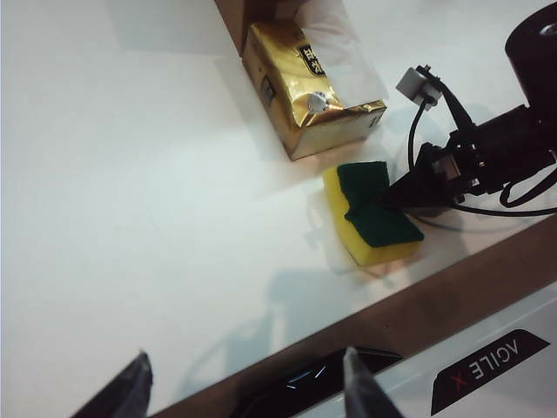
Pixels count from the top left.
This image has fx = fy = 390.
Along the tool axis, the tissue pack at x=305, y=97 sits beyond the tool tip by 319 mm.
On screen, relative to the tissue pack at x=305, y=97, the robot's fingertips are lower.
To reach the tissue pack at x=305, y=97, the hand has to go right.
